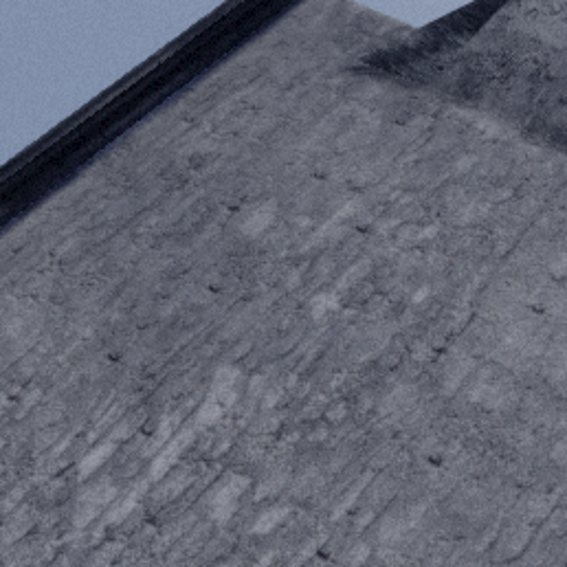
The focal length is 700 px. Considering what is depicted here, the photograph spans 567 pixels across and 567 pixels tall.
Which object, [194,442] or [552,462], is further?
[194,442]

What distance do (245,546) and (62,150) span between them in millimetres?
2920

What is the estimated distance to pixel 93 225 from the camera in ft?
15.2

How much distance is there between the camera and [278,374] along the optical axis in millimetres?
3672

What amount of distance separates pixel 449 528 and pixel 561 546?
0.49m

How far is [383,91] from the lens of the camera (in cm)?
473

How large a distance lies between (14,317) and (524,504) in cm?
303

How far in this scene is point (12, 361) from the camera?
415 centimetres

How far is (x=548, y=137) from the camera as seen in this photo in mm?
4148

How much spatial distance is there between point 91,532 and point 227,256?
1657 millimetres

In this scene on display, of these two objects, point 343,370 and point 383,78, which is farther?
point 383,78

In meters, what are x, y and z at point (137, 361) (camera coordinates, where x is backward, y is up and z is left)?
(-3.94, -0.43, 0.76)

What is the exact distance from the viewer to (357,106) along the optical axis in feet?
15.4

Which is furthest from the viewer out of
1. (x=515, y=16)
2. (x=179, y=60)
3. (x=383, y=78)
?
(x=179, y=60)

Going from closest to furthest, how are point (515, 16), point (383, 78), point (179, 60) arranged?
point (515, 16) → point (383, 78) → point (179, 60)

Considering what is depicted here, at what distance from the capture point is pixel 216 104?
5037mm

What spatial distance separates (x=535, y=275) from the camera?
3626 mm

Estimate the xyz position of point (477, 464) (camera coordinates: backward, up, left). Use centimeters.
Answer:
(-313, -84, -91)

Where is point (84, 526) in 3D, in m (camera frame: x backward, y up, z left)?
(-3.46, -1.16, 0.92)

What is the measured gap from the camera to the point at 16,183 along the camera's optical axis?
477 centimetres

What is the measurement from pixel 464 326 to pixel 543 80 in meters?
1.69

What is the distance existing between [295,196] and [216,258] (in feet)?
2.02

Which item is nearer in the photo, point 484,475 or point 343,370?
point 484,475
